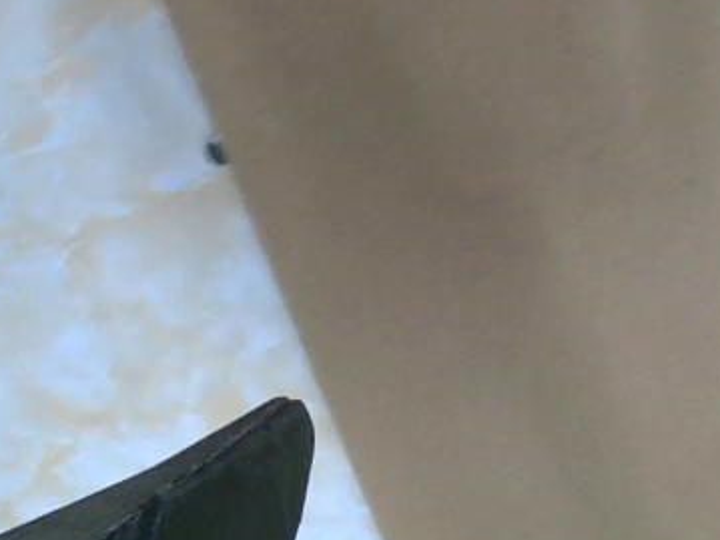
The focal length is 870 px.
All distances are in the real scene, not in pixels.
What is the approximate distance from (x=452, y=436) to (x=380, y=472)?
0.025m

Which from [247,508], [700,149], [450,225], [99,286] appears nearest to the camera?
[247,508]

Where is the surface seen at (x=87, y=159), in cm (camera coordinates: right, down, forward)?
(-6.6, -2.7, 23.8)

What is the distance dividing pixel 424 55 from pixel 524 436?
110 mm

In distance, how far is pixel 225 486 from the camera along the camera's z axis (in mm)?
116

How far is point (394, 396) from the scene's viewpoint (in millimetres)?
248

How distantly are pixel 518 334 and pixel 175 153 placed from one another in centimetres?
9.9

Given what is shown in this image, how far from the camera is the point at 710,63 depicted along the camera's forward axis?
0.650 feet

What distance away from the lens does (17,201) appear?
246mm

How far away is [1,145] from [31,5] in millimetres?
37

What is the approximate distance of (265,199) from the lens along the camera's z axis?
0.764 feet

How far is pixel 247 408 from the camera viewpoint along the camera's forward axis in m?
0.258

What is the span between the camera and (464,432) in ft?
0.817

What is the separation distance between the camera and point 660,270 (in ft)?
0.720

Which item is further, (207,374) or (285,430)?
(207,374)

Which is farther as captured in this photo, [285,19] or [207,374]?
[207,374]

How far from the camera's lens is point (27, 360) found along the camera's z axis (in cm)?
26.4

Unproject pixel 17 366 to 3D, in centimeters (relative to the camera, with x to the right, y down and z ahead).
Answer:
(-9.3, 2.7, 26.6)

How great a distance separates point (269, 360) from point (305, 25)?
0.300 ft

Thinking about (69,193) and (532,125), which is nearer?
(532,125)

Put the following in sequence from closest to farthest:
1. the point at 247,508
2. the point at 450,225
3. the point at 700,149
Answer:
the point at 247,508 → the point at 700,149 → the point at 450,225

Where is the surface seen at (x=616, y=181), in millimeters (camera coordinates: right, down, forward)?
(65, -23, 213)

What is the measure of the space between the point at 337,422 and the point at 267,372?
2.4 cm
